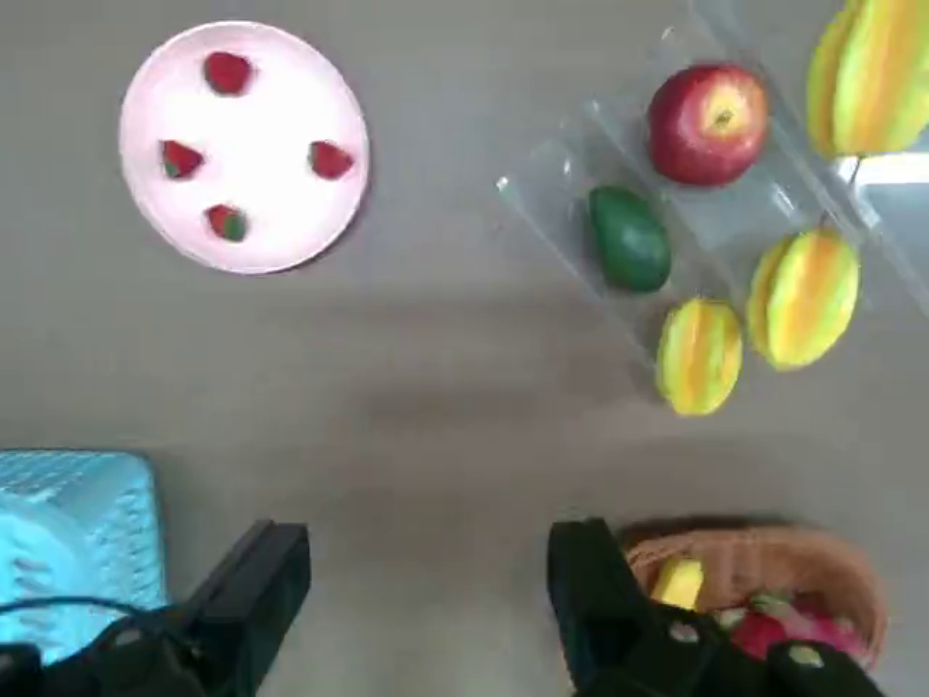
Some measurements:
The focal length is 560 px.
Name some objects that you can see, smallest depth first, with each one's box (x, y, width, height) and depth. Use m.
- yellow star fruit: [807, 0, 122, 157]; 0.313 m
- red apple: [647, 64, 121, 122]; 0.356 m
- blue plastic basket: [0, 450, 168, 212]; 0.390 m
- yellow star fruit: [746, 228, 113, 142]; 0.399 m
- green avocado: [588, 186, 83, 107]; 0.446 m
- strawberry: [203, 51, 51, 45]; 0.449 m
- strawberry: [160, 141, 43, 39]; 0.463 m
- yellow star fruit: [656, 298, 87, 117]; 0.470 m
- strawberry: [309, 141, 45, 39]; 0.473 m
- pink plate: [119, 22, 250, 252]; 0.479 m
- strawberry: [205, 205, 43, 37]; 0.482 m
- clear plastic tray: [498, 13, 431, 350]; 0.536 m
- brown wicker basket: [626, 527, 262, 138]; 0.606 m

